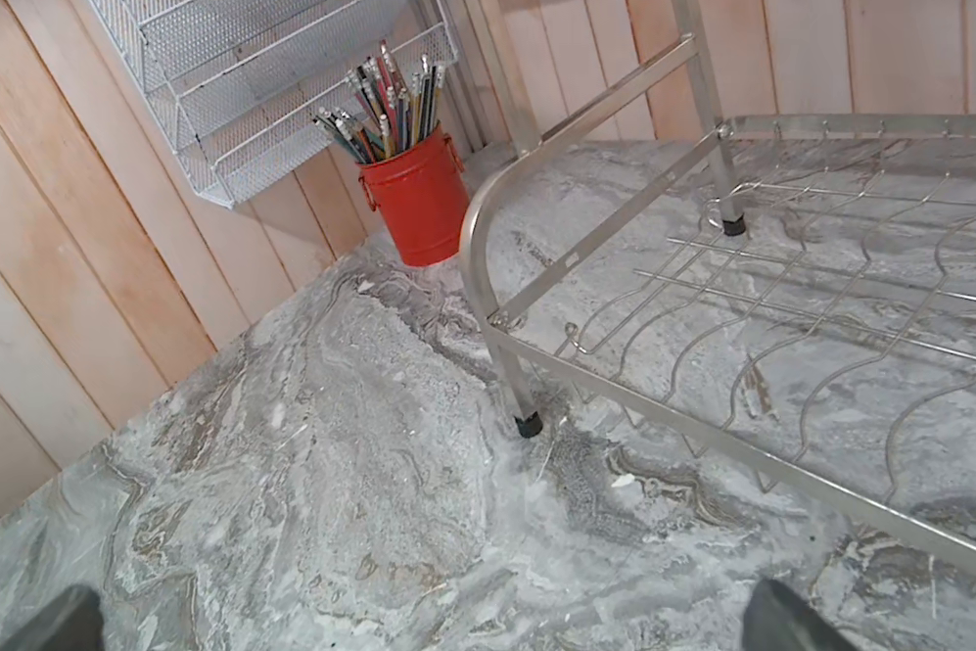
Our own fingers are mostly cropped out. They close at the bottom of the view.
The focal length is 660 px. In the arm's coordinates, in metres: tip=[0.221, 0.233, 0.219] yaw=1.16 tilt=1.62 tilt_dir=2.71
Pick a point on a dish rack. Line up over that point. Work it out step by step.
Dish rack: pixel (951, 298)
Going straight down, the gripper lands: below the image
Offset right in the image ~ 0.247 m
Offset up in the image ~ 0.262 m
Image right, in the arm's axes = (cos(yaw), sin(yaw)) = (cos(1.16), sin(1.16)) = (0.399, 0.917)
Image up, in the arm's axes = (-sin(yaw), cos(yaw)) = (-0.917, 0.399)
Move = offset right * image right + offset up * image up = 0.247 * (0.399, 0.917) + 0.262 * (-0.917, 0.399) = (-0.142, 0.331) m
Goal = tip + move = (0.221, 0.233) + (-0.142, 0.331) = (0.079, 0.564) m
Length of the move = sqrt((-0.142)**2 + 0.331**2) = 0.360 m
Lined up to begin with (within 0.02 m)? 0.360 >= 0.02, so no
